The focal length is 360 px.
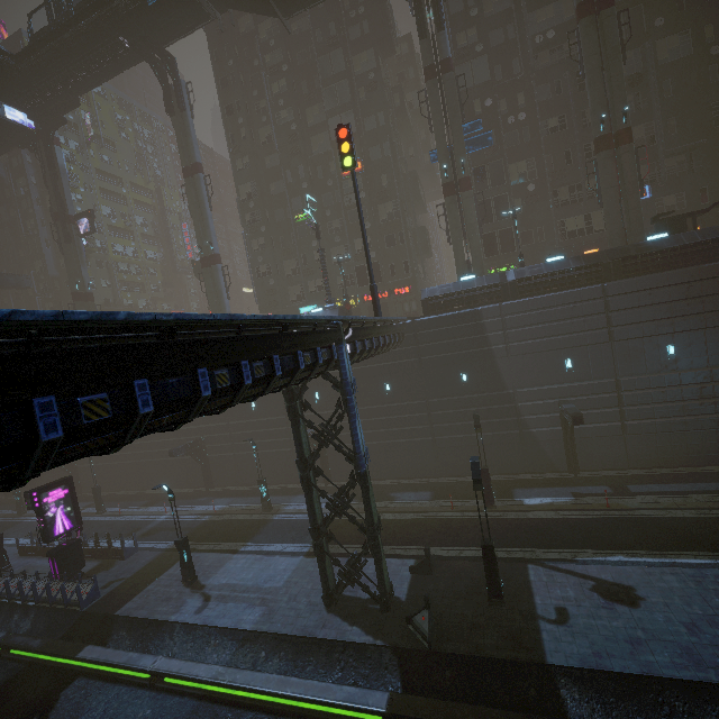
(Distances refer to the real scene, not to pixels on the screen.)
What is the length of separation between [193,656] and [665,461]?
91.3 ft

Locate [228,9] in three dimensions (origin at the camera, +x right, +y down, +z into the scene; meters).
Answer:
(-11.47, -30.68, 31.52)

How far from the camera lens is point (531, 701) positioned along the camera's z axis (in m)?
11.1

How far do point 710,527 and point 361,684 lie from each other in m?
16.8

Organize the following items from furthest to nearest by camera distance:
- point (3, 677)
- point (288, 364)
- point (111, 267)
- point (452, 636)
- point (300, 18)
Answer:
point (111, 267)
point (300, 18)
point (3, 677)
point (452, 636)
point (288, 364)

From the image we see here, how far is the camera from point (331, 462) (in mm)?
29703

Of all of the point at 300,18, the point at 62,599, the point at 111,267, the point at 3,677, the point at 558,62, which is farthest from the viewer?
the point at 111,267

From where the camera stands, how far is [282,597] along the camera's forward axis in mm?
16812

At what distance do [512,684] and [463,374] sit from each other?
1699 cm

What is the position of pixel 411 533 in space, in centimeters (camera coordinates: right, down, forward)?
(294, 976, 2022)

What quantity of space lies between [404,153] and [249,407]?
117 feet

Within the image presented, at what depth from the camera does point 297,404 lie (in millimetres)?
15367

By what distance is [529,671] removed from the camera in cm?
1156

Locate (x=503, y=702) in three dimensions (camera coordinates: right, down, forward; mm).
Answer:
(4543, 10800, 11312)

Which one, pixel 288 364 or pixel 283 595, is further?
pixel 283 595

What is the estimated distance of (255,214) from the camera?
4028 cm

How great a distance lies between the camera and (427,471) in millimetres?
27250

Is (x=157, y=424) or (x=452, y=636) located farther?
(x=452, y=636)

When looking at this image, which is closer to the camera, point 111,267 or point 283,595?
point 283,595

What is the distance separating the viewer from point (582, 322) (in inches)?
899

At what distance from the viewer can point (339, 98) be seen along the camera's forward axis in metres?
36.0

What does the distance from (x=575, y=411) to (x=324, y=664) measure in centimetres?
1764

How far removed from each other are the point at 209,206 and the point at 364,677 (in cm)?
3837
